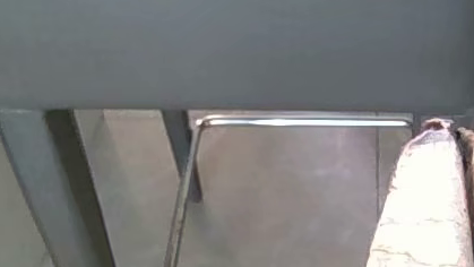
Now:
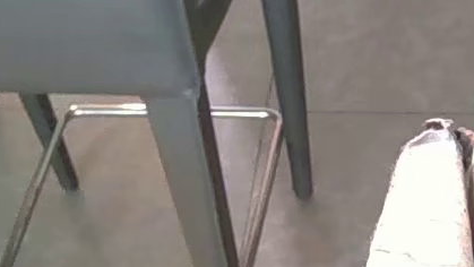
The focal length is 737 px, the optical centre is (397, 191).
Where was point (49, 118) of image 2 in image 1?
[186, 129]
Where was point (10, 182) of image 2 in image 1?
[132, 194]
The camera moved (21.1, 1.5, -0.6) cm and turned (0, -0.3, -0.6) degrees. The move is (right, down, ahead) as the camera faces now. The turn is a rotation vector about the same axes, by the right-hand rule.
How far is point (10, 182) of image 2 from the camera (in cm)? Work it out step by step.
Match in image 1: (132, 194)
Lens distortion: small
Without the rotation = (132, 194) rotated by (0, 0.3, 0.6) degrees = (136, 191)
Shift in x = 136 - 10 = 126 px
Pixels from centre = 136 - 397 = -261 px
Depth = (focal length * move right - pixels from centre * move ahead) / shift = (737 * 21.1 - (-261) * (-0.6)) / 126 = (15550.7 - 156.6) / 126 = 15394.1 / 126 = 122.2 cm
